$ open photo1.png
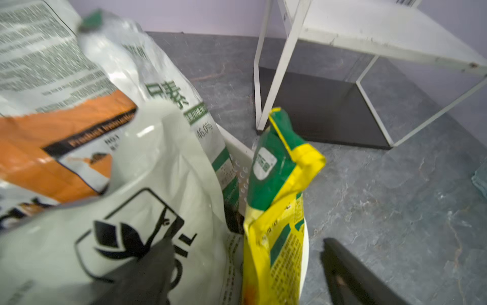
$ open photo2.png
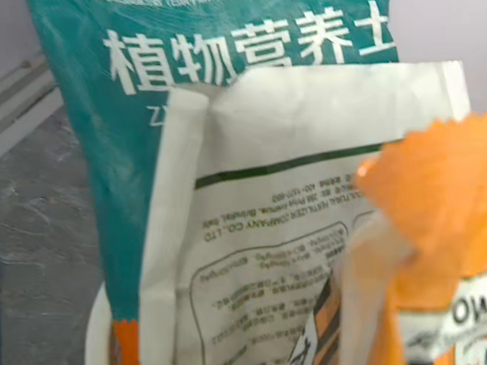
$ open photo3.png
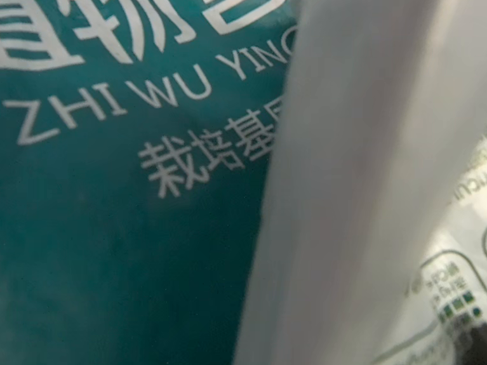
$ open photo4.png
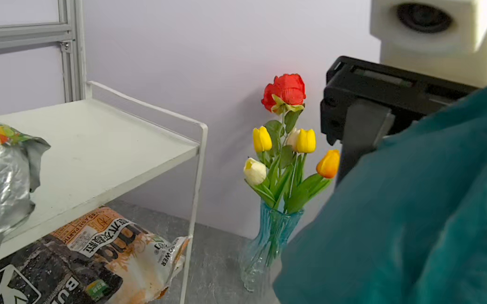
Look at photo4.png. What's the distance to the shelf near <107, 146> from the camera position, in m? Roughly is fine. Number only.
0.33
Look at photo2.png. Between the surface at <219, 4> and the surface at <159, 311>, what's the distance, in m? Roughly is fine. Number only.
0.15
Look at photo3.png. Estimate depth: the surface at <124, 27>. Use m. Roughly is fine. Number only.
0.10
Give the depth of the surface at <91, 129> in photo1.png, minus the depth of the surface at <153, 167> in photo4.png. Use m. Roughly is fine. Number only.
-0.22
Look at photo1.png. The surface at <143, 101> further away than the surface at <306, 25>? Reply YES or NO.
NO
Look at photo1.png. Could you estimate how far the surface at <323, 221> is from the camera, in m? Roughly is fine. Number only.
0.26
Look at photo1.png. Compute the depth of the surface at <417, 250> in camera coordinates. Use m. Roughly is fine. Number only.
0.26
